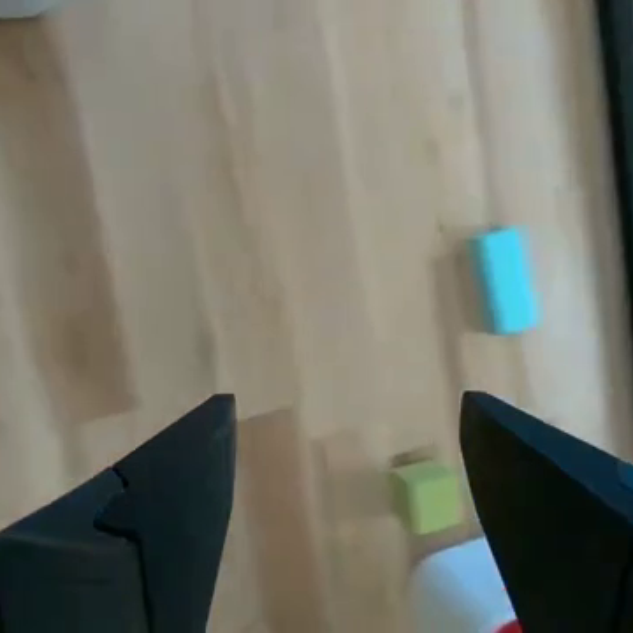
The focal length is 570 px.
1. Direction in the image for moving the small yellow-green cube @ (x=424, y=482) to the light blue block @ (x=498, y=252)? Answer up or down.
up
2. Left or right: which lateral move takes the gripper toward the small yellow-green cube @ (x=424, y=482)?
right
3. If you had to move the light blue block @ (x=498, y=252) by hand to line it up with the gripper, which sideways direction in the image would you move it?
left
